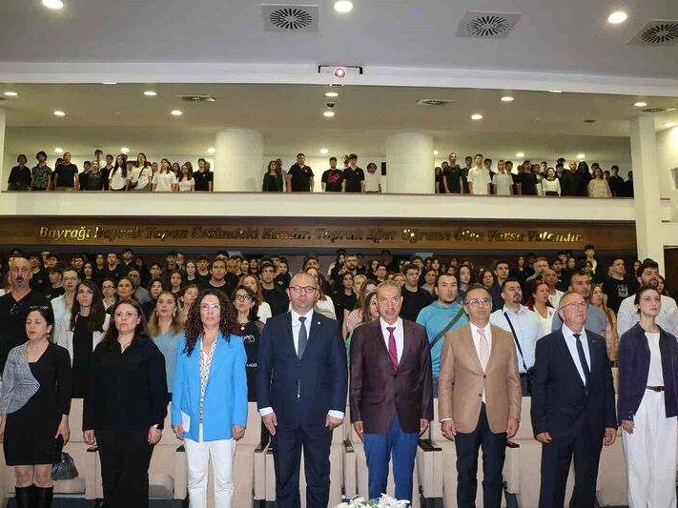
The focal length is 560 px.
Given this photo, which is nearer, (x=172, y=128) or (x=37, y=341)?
(x=37, y=341)

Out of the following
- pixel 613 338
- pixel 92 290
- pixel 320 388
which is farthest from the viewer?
pixel 613 338

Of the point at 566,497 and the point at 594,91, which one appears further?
the point at 594,91

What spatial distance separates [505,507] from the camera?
390 centimetres

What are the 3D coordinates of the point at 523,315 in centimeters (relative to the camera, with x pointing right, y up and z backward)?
(146, -49, -439)

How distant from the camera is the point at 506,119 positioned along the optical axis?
10.0 metres

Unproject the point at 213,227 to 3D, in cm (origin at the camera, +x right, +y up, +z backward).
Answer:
(-251, 53, -1127)

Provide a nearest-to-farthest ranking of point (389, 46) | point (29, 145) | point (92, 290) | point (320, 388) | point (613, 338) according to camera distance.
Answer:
1. point (320, 388)
2. point (92, 290)
3. point (613, 338)
4. point (389, 46)
5. point (29, 145)

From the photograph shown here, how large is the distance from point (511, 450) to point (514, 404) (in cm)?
51

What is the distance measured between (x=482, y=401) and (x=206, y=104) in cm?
739

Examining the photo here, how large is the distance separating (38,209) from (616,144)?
12.8 m

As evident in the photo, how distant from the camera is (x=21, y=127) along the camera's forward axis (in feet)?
39.5

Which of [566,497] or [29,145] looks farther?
[29,145]

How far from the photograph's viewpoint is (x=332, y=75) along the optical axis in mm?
7923

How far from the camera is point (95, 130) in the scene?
12396 millimetres

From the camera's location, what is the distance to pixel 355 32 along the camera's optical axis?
273 inches

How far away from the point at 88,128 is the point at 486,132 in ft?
28.6

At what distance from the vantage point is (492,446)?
11.1 ft

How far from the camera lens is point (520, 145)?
1353cm

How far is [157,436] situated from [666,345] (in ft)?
10.5

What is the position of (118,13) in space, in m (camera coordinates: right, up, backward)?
(-2.53, 2.76, -6.50)

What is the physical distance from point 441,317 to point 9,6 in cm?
593

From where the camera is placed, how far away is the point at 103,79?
313 inches
